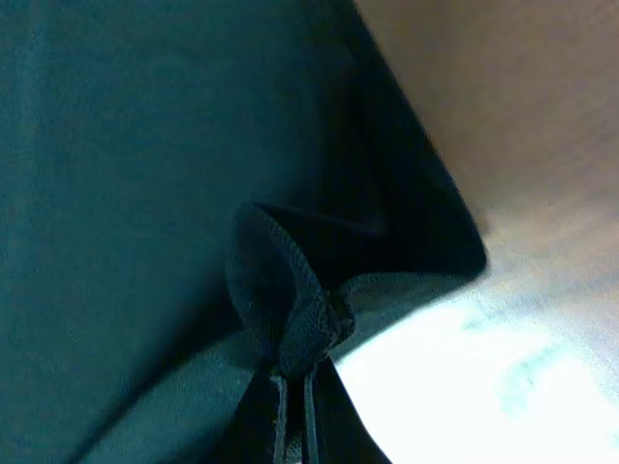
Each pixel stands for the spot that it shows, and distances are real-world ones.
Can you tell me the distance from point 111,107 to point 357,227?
134mm

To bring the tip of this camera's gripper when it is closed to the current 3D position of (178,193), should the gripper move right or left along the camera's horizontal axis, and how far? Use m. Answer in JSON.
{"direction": "left", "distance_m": 0.061}

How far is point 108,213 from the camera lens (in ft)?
0.70

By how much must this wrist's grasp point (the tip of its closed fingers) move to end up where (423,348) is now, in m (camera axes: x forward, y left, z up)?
(0.078, -0.050, -0.013)

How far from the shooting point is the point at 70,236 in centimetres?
22.3

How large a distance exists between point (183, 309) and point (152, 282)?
0.86 inches

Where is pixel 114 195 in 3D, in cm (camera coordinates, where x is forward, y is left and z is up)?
(21.1, 10.1, 1.9)

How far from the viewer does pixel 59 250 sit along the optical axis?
0.743ft

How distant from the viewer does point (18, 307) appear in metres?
0.24

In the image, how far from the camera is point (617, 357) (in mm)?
150

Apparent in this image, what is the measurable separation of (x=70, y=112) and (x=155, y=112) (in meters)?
0.05

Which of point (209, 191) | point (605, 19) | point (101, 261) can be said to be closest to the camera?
point (605, 19)

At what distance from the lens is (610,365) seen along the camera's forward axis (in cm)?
15.1

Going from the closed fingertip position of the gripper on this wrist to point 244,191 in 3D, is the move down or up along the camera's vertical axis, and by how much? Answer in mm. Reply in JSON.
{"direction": "up", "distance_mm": 53}

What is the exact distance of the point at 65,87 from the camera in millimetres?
206

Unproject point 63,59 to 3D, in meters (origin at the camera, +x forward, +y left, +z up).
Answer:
(0.202, 0.122, 0.086)

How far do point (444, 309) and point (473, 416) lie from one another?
45mm

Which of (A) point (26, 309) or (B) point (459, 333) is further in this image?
(A) point (26, 309)

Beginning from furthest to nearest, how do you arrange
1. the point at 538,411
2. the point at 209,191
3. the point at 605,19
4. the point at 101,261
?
the point at 101,261 > the point at 209,191 > the point at 538,411 > the point at 605,19

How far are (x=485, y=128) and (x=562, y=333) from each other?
80 millimetres

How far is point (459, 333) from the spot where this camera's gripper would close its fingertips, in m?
0.10

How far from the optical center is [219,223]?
7.79 inches

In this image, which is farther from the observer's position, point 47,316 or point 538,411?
point 47,316

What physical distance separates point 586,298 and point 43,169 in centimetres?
25.7

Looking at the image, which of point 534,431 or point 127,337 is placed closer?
point 534,431

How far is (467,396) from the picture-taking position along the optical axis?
169 millimetres

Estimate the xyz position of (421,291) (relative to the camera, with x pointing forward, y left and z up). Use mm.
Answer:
(168, -44, -24)
